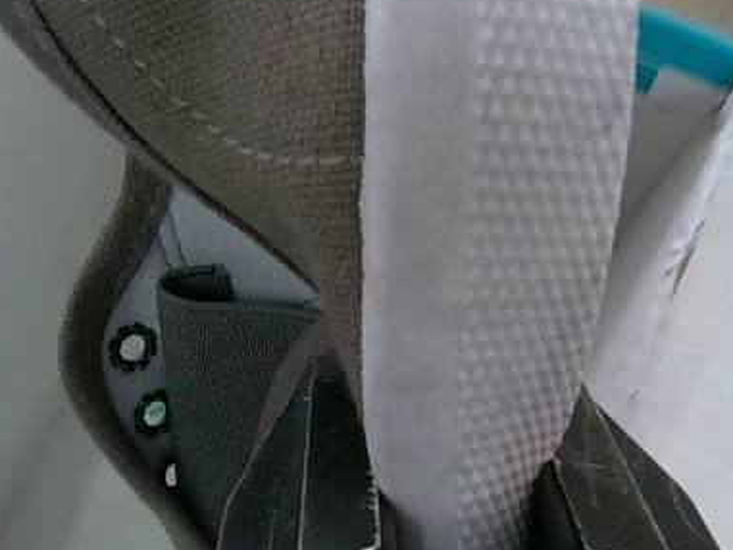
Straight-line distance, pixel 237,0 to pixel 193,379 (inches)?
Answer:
distance from pixel 237,0 to pixel 193,379 is roughly 2.6 inches
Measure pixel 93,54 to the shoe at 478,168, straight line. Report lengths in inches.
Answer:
Going straight from pixel 93,54 to the shoe at 478,168 covers 1.4 inches.
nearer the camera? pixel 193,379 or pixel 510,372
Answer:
Between pixel 510,372 and pixel 193,379, the nearer to the camera turns out to be pixel 510,372.
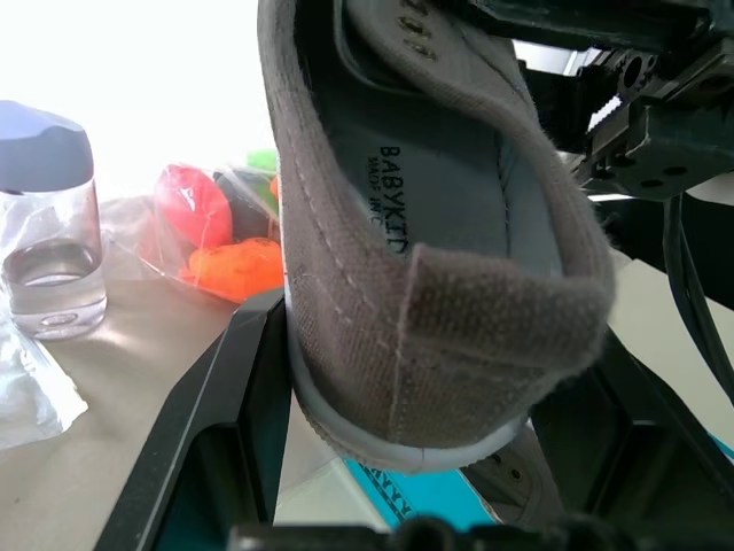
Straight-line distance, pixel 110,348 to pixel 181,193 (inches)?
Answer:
distance from pixel 110,348 to pixel 181,193 is roughly 4.8 inches
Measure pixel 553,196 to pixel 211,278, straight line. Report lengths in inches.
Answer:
Going straight from pixel 553,196 to pixel 211,278 covers 12.5 inches.
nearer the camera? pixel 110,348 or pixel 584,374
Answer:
Between pixel 584,374 and pixel 110,348, the nearer to the camera turns out to be pixel 584,374.
